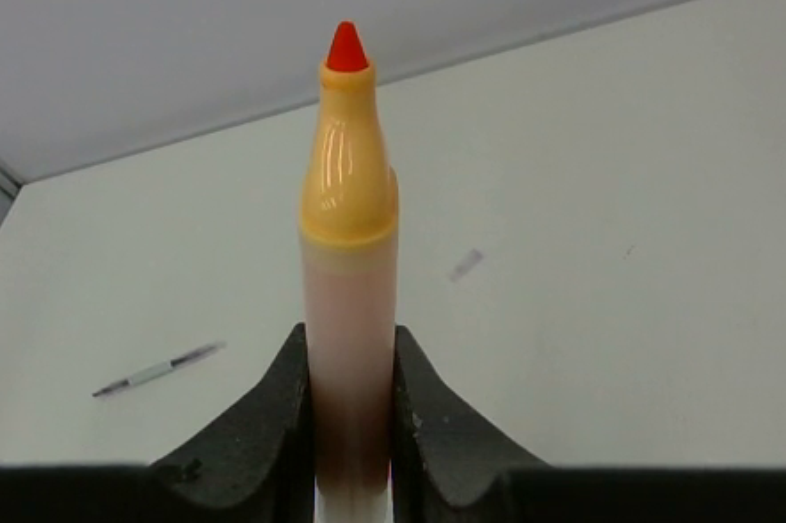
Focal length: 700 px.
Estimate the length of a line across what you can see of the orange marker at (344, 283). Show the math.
Real span ~ 1.3 cm
Endpoints: (304, 283), (395, 283)
Span in pixels = 395 - 304 = 91 px
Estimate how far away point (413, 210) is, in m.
0.638
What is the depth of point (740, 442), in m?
0.407
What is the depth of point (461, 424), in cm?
9.3
